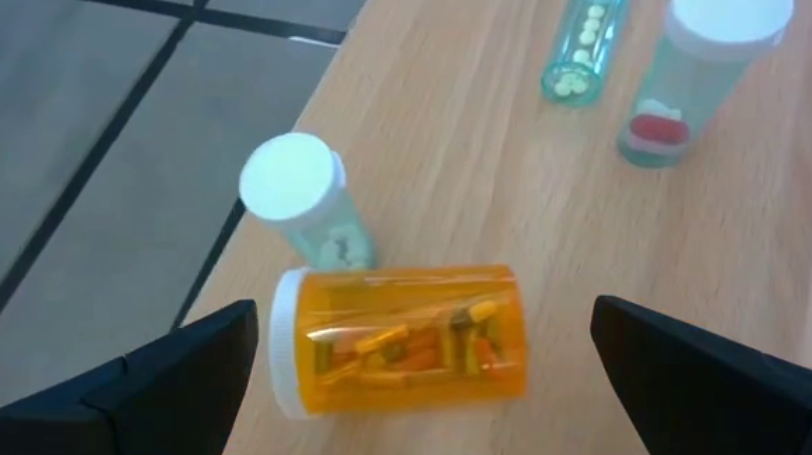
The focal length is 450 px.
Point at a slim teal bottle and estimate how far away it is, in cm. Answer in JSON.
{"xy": [583, 43], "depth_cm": 18.0}
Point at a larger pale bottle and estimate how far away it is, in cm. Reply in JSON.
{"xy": [693, 69], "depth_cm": 12.3}
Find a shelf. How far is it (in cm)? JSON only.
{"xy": [519, 180], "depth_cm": 17.0}
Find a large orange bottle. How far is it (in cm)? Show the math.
Pixel: (404, 338)
Edge pixels: (391, 268), (402, 409)
Size in pixels = sqrt((402 - 391)**2 + (409 - 268)**2) = 141 px
True size ~ 4.1 cm
Distance = focal length * true size / size in pixels = 450 * 4.1 / 141 = 13.1 cm
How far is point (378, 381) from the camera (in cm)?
12.7
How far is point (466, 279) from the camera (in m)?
0.13
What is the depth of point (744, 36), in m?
0.11
